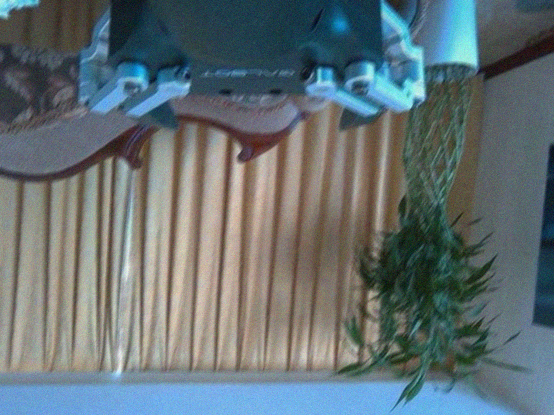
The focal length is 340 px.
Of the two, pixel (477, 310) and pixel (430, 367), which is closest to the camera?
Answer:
pixel (477, 310)
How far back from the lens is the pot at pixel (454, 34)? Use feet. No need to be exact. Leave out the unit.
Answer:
6
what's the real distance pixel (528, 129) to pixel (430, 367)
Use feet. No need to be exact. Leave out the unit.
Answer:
6
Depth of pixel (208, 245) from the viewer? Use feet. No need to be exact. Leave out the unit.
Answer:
8
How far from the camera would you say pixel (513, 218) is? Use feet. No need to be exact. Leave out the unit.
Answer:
7
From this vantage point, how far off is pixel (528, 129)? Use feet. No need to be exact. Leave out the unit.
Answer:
7
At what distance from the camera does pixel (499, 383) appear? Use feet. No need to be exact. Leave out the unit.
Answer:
7
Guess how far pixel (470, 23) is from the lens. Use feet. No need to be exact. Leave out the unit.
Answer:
6
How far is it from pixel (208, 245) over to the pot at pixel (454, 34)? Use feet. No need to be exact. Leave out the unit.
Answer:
6
